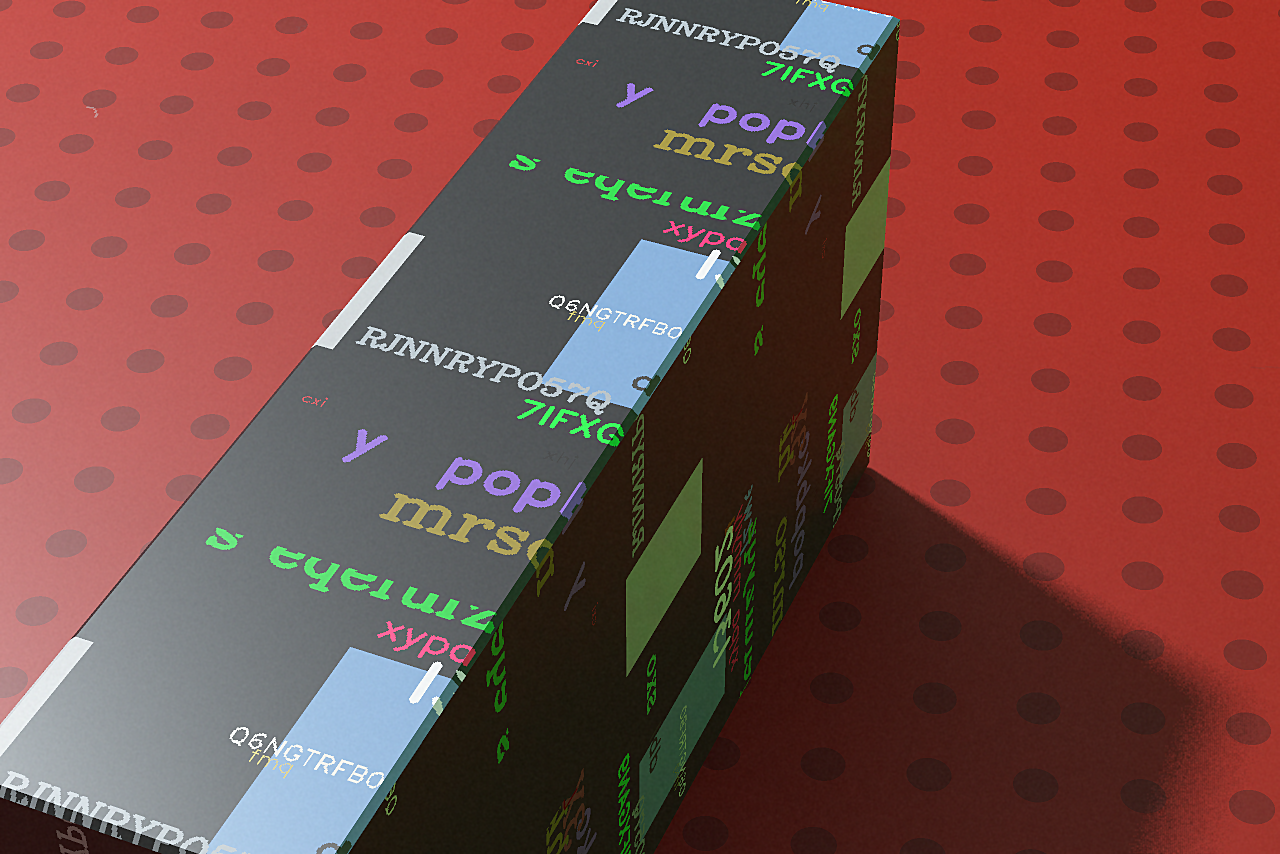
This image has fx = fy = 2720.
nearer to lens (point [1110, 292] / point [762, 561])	point [762, 561]
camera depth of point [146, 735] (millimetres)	272
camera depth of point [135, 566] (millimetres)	291
